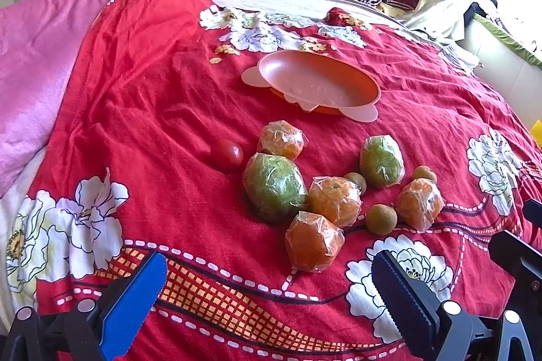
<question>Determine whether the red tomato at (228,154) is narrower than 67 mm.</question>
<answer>yes</answer>
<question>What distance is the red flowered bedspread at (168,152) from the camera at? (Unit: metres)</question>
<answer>0.206 m</answer>
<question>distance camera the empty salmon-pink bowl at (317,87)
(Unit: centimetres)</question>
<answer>30.9 cm</answer>
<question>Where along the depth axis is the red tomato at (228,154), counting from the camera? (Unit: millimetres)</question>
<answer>206 mm</answer>
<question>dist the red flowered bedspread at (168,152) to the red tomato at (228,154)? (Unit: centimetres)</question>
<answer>5.3 cm</answer>
